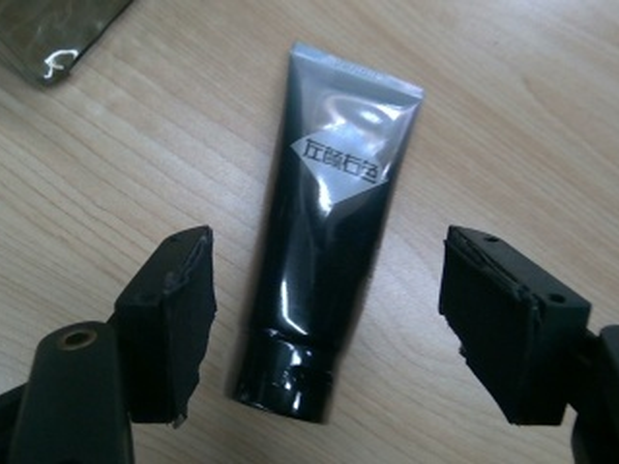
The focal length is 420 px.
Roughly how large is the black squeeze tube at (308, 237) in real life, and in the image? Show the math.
Physical size ≈ 13.9 cm
Endpoints: (258, 406), (359, 67)
Size in the image = √((359 − 258)² + (406 − 67)²) = 354 px
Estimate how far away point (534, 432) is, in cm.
16.5
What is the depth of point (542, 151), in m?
0.188
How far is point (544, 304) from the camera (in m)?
0.068
